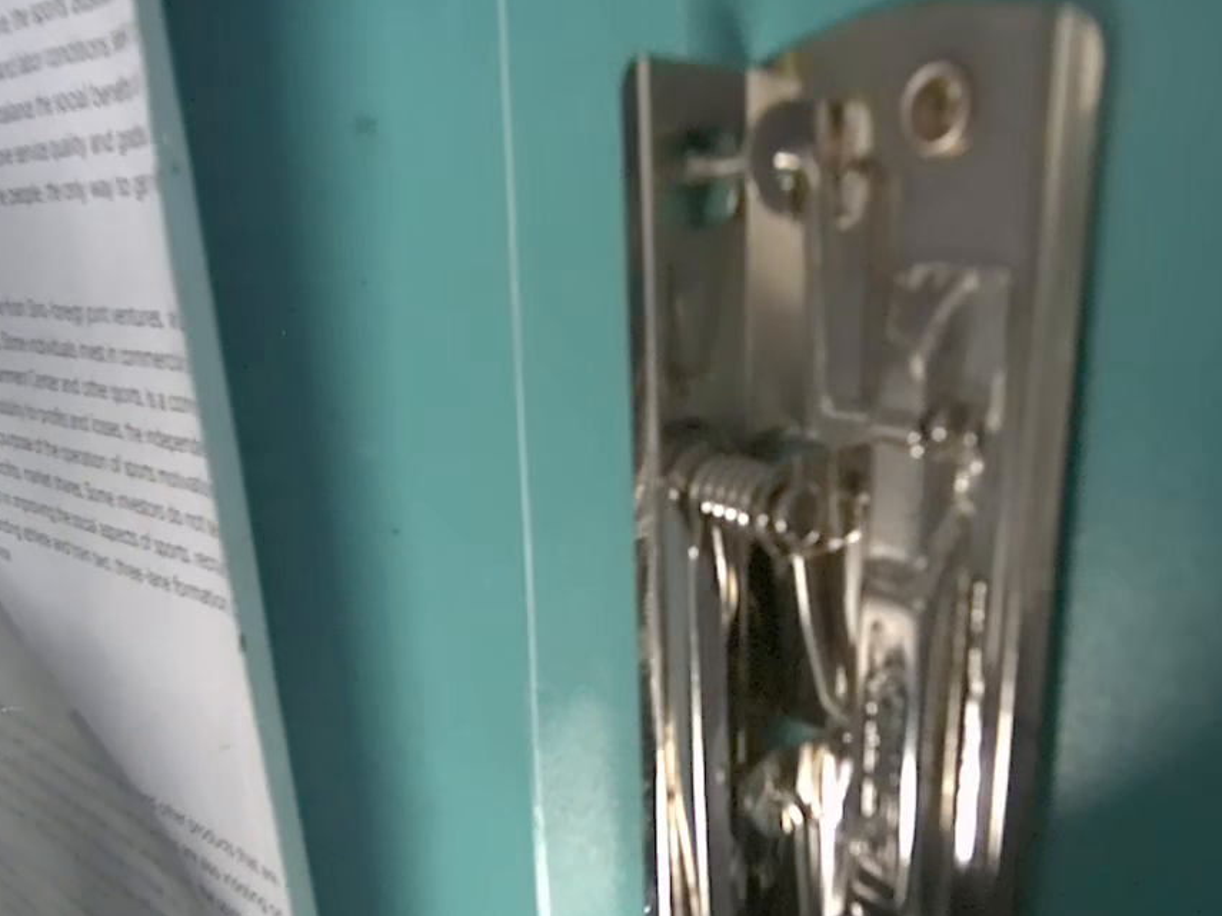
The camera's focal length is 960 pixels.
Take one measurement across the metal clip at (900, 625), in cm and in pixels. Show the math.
Actual size ≈ 3.4 cm
Edges: (640, 602), (1047, 638)
Size in the image = √((1047 − 640)² + (638 − 602)²) = 409 px
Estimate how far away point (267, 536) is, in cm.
12.8
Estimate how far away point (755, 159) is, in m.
0.074
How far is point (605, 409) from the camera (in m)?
0.091
